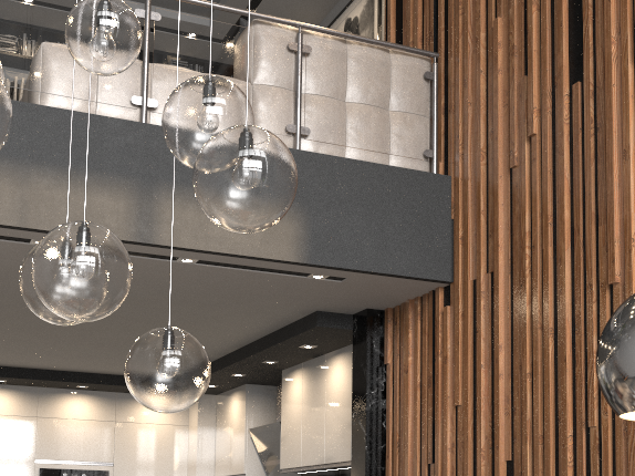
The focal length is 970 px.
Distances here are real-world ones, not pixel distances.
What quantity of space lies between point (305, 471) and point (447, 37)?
3.23 m

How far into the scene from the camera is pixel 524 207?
4860mm

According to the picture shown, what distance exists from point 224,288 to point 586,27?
7.60ft

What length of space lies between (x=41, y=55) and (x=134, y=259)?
1059 mm

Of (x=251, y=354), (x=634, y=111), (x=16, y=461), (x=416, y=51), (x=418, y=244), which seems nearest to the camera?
(x=634, y=111)

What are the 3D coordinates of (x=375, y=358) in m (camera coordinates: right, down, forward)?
(0.36, 0.74, 5.98)

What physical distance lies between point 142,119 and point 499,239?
1.89 meters

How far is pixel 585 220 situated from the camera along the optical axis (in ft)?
14.5

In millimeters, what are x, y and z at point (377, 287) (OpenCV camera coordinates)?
(340, 279, 5526)

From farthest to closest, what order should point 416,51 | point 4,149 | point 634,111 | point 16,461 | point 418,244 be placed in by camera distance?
point 16,461 > point 416,51 > point 418,244 > point 4,149 > point 634,111

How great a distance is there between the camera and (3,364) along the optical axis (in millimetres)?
8328

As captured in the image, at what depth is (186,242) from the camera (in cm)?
482

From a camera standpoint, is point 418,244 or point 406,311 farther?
point 406,311

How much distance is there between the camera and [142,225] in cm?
476

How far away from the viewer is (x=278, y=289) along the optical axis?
560 centimetres

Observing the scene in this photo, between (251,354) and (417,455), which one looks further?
(251,354)

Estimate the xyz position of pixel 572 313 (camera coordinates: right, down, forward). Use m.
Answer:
(1.15, 0.34, 4.43)

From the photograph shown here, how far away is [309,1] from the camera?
8.80m

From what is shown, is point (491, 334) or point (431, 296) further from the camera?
point (431, 296)

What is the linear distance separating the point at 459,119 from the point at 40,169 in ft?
7.55

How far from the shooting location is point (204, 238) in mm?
4870

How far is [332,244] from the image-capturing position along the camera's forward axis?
5.16 meters

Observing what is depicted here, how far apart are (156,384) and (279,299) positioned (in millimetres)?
3317
